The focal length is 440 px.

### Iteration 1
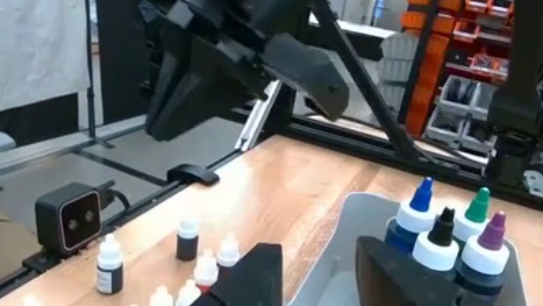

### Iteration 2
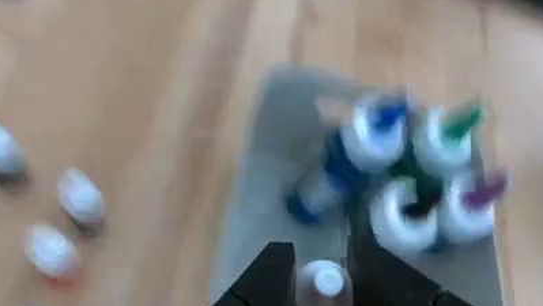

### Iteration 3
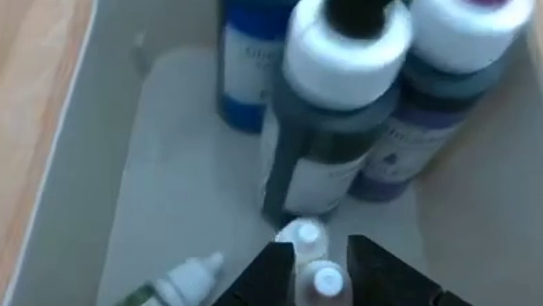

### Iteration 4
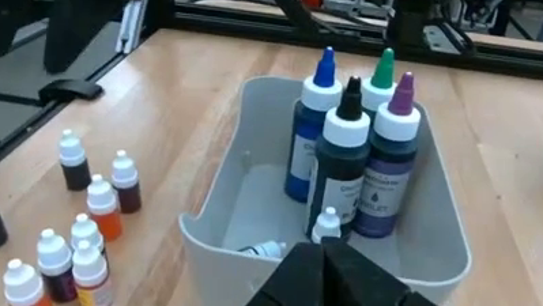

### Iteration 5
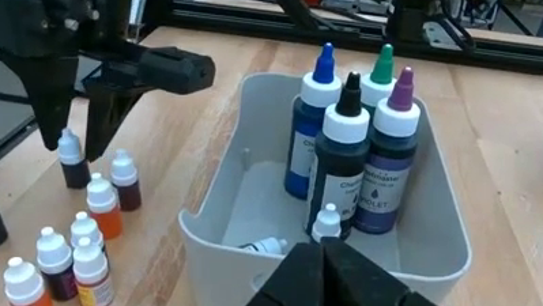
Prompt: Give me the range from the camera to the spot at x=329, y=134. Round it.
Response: It's 0.3 metres away.

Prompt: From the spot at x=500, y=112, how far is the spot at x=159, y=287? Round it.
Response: About 0.4 metres.

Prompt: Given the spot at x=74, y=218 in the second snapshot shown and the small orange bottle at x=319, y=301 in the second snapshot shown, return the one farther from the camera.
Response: That's the spot at x=74, y=218 in the second snapshot shown.

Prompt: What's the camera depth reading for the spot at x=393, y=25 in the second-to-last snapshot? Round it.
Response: The spot at x=393, y=25 in the second-to-last snapshot sits about 0.6 metres away.

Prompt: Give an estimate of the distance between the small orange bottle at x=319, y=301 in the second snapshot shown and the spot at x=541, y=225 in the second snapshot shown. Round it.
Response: Estimated: 0.3 metres.

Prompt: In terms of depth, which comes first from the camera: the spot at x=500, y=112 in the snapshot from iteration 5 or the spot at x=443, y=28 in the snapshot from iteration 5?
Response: The nearer one is the spot at x=500, y=112 in the snapshot from iteration 5.

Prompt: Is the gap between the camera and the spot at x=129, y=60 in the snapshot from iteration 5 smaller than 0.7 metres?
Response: yes

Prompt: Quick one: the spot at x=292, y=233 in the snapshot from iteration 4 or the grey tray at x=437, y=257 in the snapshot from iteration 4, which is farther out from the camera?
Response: Probably the spot at x=292, y=233 in the snapshot from iteration 4.

